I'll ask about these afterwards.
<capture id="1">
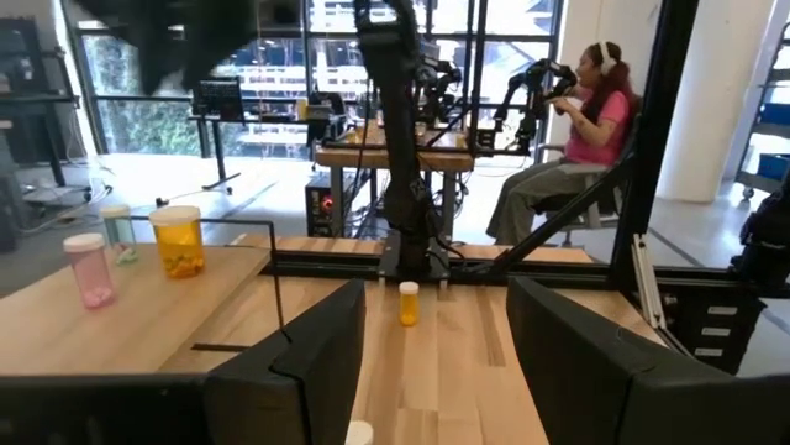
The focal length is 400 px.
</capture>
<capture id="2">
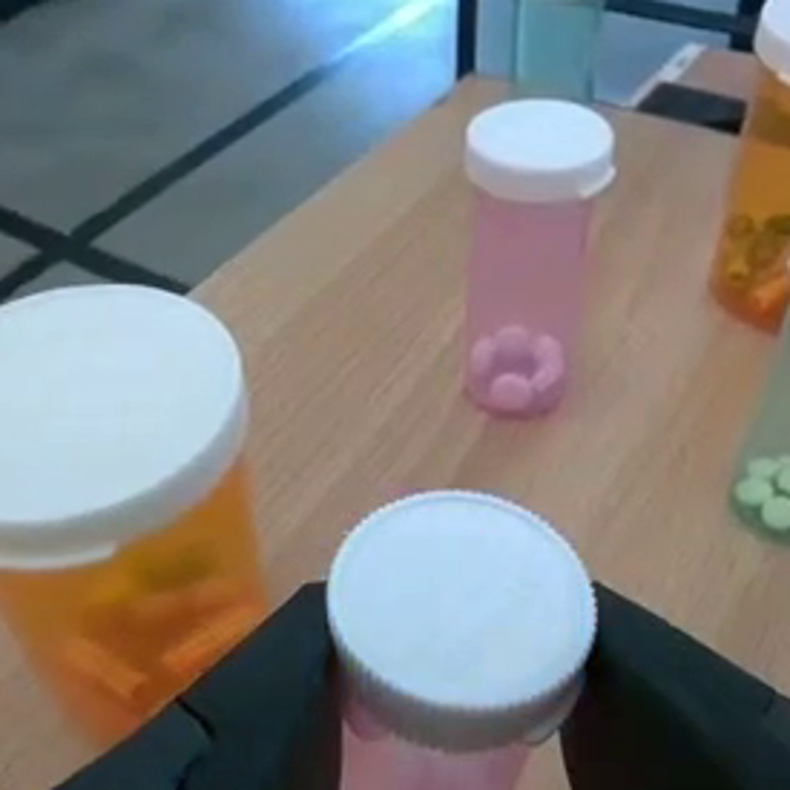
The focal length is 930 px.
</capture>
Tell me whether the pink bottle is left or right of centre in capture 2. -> right
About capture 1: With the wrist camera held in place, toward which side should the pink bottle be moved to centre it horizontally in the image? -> right
